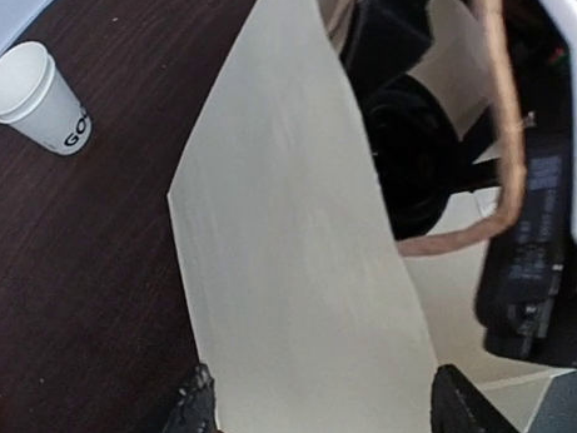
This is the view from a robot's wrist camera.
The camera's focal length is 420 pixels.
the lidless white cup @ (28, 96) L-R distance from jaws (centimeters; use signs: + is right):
-28.2
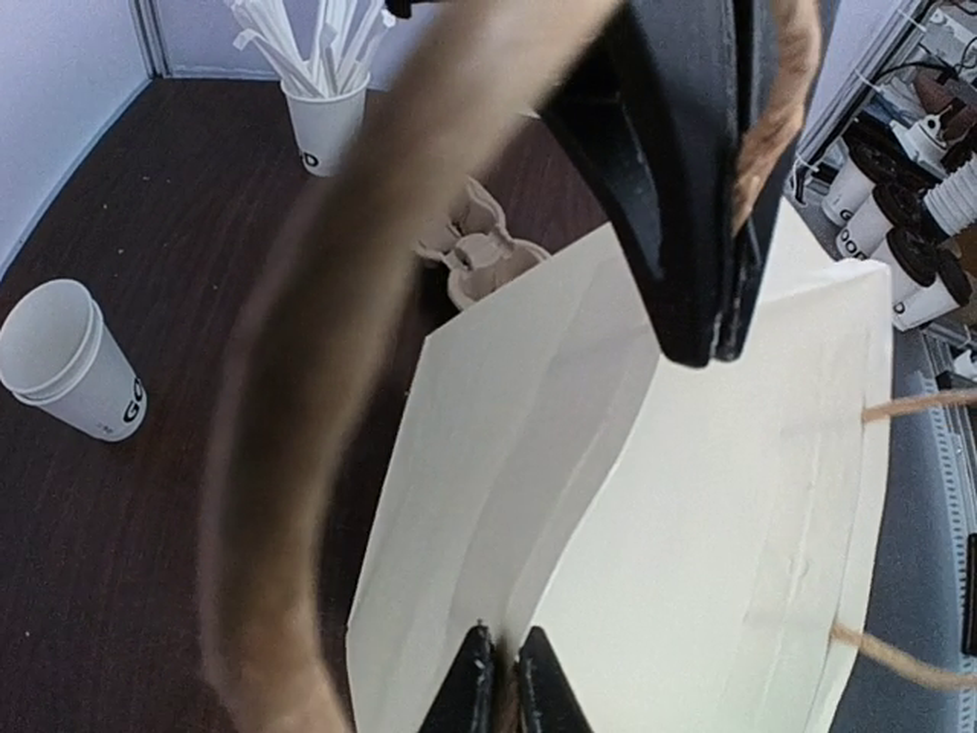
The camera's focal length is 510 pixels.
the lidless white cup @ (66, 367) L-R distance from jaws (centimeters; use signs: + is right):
-27.9
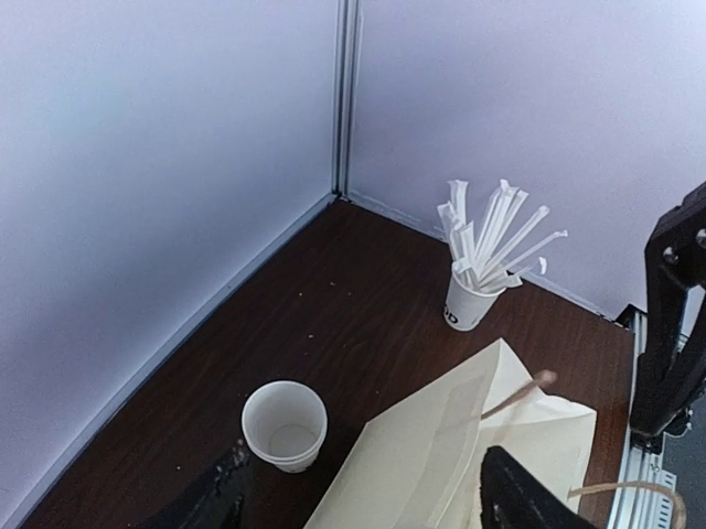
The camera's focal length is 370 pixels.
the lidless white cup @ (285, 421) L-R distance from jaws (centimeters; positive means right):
-10.1
